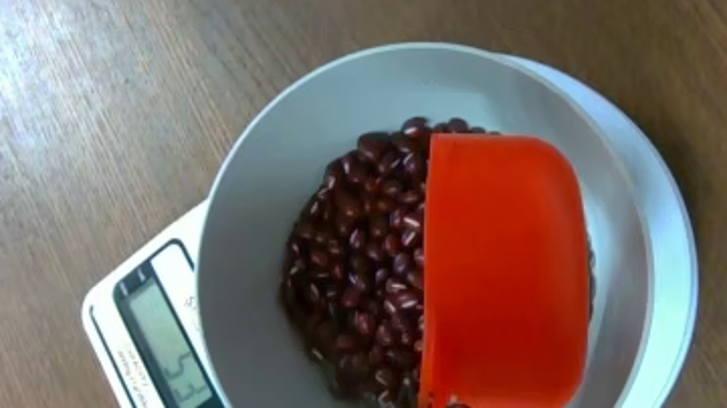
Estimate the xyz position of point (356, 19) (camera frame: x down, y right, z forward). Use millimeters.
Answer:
(-76, -2, 272)

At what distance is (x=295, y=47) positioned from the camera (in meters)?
0.28

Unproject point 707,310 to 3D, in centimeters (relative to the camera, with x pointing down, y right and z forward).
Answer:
(3.7, 12.0, 21.7)

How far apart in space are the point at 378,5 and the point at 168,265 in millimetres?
134

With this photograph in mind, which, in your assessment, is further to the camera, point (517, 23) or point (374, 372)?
point (517, 23)

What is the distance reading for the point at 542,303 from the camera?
11.5 centimetres

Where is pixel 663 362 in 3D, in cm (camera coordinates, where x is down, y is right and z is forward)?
(4.8, 9.0, 18.8)

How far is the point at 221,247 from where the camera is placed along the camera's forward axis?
0.627ft

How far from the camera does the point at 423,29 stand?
0.859ft

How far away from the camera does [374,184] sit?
20.7 centimetres

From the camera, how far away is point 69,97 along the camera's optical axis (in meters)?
0.32

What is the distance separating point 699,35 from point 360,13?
0.435 ft

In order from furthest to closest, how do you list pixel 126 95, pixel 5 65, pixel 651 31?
pixel 5 65 > pixel 126 95 > pixel 651 31

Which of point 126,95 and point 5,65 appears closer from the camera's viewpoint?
point 126,95

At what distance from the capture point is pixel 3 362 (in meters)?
0.31

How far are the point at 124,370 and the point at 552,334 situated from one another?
0.21 m

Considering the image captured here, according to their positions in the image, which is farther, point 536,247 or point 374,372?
point 374,372

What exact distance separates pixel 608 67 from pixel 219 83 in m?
0.16

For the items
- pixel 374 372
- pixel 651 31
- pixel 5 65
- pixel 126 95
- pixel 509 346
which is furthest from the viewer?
pixel 5 65

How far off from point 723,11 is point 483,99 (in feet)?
0.37

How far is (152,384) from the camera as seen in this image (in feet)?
0.88

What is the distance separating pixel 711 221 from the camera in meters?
0.22
